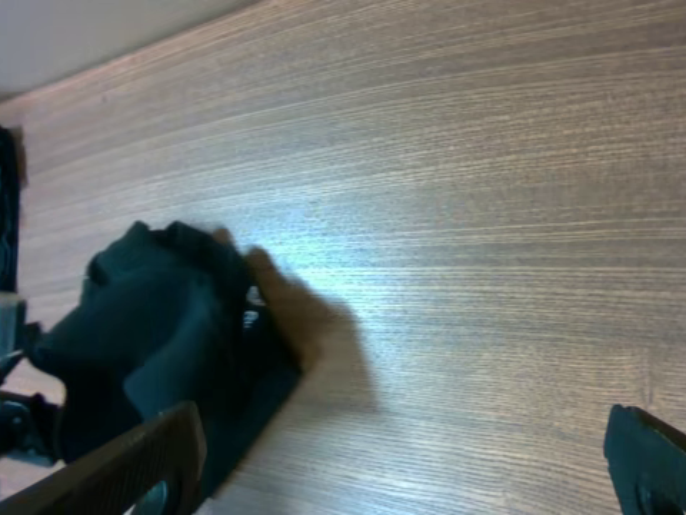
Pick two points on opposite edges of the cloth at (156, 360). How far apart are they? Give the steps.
Real size ≈ 15.7 cm
Edge pixels: (80, 303), (256, 434)
Size in pixels = √((256 - 80)² + (434 - 303)²) = 219 px
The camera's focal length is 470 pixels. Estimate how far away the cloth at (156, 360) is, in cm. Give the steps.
Distance = focal length × real size / size in pixels = 470 × 15.7 / 219 = 33.7 cm
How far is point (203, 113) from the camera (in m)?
0.415
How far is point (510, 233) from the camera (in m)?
0.291
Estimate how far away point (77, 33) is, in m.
0.439
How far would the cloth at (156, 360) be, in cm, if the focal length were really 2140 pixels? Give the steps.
Distance = focal length × real size / size in pixels = 2140 × 15.7 / 219 = 153.4 cm
